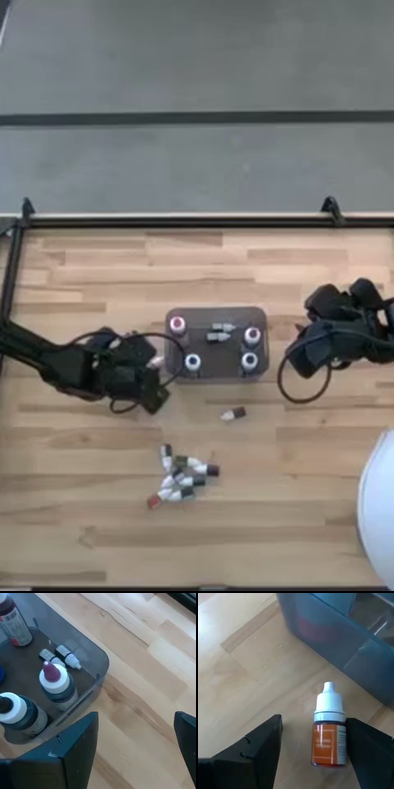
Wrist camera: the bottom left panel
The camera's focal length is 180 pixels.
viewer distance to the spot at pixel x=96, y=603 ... 35cm.
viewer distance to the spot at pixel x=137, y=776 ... 24cm.
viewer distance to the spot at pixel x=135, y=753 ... 25cm.
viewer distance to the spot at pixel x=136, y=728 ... 27cm.
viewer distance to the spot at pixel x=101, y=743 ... 26cm.
